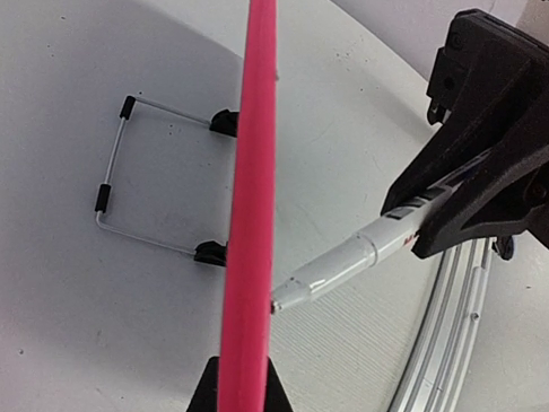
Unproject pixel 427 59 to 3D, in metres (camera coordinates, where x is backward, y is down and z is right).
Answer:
(-0.708, -0.293, 0.319)

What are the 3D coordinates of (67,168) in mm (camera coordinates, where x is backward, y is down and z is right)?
(-336, -34, -201)

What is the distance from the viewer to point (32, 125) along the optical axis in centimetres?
33.3

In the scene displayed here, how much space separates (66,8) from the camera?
41.1 cm

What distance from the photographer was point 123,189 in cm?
35.4

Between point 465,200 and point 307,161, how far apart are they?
0.377 metres

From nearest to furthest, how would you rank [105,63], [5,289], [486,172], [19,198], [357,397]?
[486,172], [5,289], [19,198], [357,397], [105,63]

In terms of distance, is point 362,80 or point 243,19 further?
point 362,80

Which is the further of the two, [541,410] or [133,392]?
[541,410]

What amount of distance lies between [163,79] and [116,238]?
0.680ft

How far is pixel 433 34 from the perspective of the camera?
0.665 m

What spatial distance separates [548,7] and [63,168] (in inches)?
15.29

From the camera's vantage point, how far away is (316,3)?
2.160ft

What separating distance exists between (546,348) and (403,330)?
353 mm

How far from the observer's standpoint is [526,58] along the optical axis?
11.3 centimetres

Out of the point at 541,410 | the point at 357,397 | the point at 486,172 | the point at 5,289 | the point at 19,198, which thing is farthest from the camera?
the point at 541,410

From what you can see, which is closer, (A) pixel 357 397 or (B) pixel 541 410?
(A) pixel 357 397

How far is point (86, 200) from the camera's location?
1.091 feet

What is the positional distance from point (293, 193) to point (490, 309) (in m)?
0.352

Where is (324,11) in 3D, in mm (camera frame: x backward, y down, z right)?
(-655, -362, 100)

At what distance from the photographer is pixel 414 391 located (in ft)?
1.281

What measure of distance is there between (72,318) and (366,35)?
679mm

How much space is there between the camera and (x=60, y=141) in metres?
0.342
